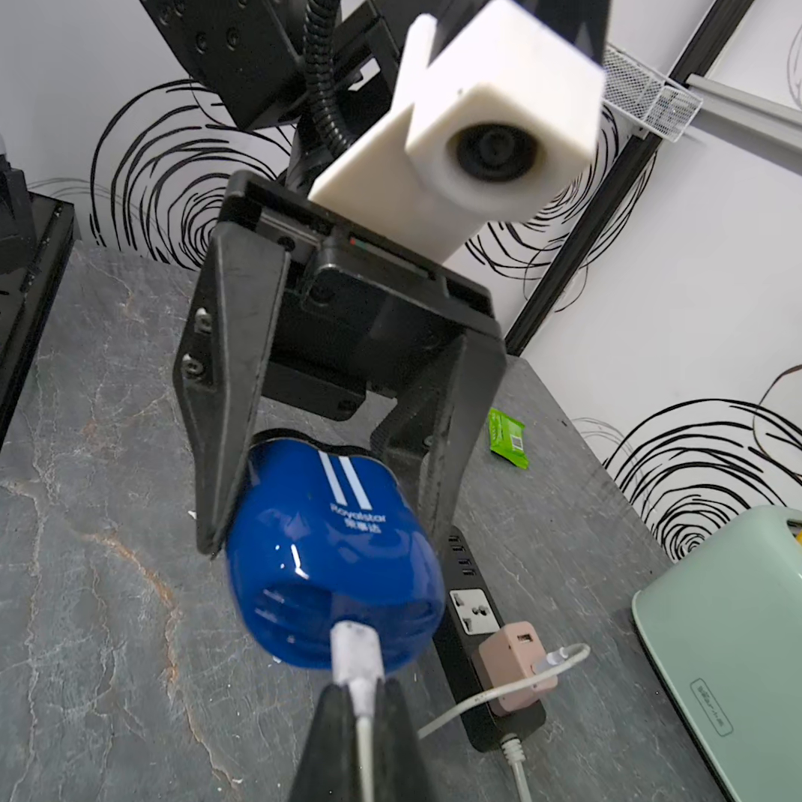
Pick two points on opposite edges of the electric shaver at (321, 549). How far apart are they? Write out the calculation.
Physical size ≈ 5.1 cm
Edge pixels: (225, 547), (435, 553)
Size in pixels = √((435 − 225)² + (553 − 547)²) = 210 px
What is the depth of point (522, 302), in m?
0.89
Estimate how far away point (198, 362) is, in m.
0.16
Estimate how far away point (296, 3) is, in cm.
18.6
